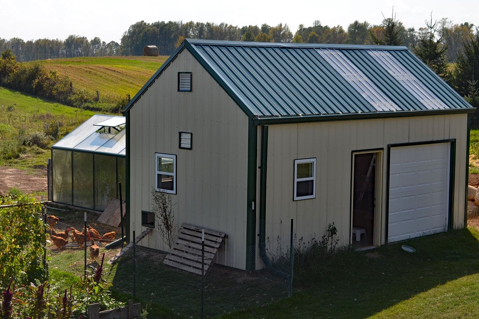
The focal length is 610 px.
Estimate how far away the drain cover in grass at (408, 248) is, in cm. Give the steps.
Edges: (401, 246), (415, 251)
True size ≈ 39.8 cm
Size in pixels = √((415 − 401)² + (251 − 246)²) = 15 px
Depth = focal length × true size ÷ size in pixels = 610 × 39.8 ÷ 15 = 1618.5 cm
